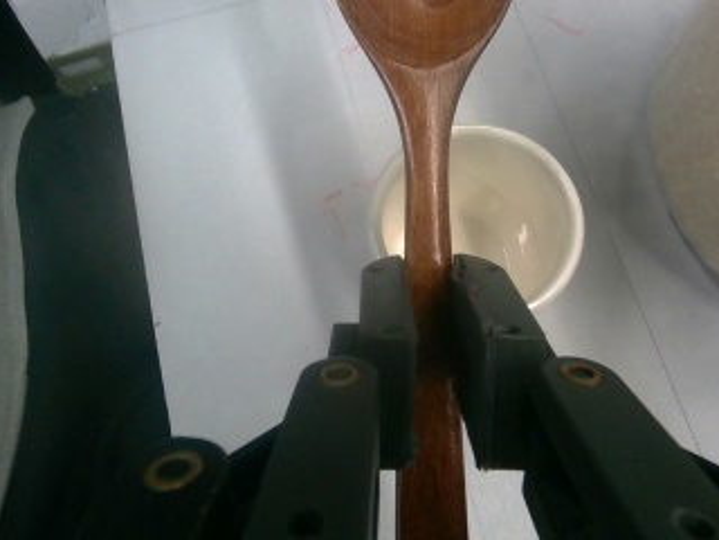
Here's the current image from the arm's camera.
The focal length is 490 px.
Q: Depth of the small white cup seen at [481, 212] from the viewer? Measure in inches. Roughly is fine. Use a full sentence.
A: The distance between the camera and the small white cup seen at [481, 212] comes out to 8 inches.
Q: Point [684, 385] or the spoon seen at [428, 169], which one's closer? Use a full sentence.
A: Checking the spoon seen at [428, 169] against point [684, 385], the one with less depth is the spoon seen at [428, 169].
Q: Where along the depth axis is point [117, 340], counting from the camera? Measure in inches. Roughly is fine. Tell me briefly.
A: The distance from the camera to point [117, 340] is 11 inches.
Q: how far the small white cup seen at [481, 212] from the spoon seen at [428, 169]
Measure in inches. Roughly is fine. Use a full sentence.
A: The distance separating the small white cup seen at [481, 212] and the spoon seen at [428, 169] is roughly 4 inches.
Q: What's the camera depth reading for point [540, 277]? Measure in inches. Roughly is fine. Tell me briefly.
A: Point [540, 277] lies at roughly 6 inches from the camera.
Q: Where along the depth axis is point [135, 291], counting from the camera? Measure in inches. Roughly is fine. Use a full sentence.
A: Seen from the camera, point [135, 291] lies at a depth of 12 inches.
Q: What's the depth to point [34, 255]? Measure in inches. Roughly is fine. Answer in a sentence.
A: The distance between the camera and point [34, 255] comes out to 11 inches.
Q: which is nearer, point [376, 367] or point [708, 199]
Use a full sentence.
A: Point [376, 367] and point [708, 199] differ in depth, and the closer of them is point [376, 367].
